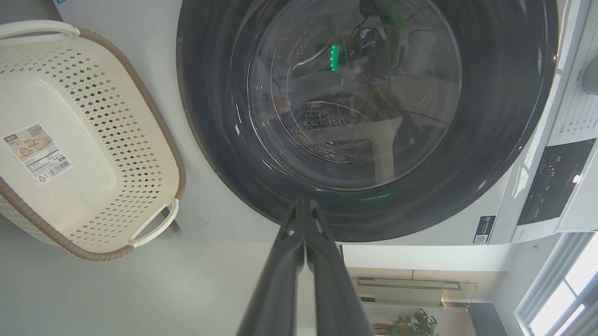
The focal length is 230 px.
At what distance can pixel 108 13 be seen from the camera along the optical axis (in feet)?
0.983

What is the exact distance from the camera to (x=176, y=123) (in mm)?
398

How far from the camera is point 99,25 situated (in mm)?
305

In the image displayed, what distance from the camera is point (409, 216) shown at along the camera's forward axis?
0.362m

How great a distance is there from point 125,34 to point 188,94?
5.23 inches

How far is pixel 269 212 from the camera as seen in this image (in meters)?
0.408

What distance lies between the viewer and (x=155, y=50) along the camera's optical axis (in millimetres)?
333

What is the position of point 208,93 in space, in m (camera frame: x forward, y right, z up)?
(0.324, -0.131, 0.121)

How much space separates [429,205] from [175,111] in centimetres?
44.1

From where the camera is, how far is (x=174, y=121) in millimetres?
395

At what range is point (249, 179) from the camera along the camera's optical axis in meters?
0.394

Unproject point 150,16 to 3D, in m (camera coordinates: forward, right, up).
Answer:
(0.310, -0.211, 0.229)

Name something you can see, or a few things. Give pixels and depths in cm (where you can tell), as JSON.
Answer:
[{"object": "door", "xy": [210, 117], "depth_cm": 34.1}, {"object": "control panel", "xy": [551, 182]}, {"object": "basket", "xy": [153, 118]}]
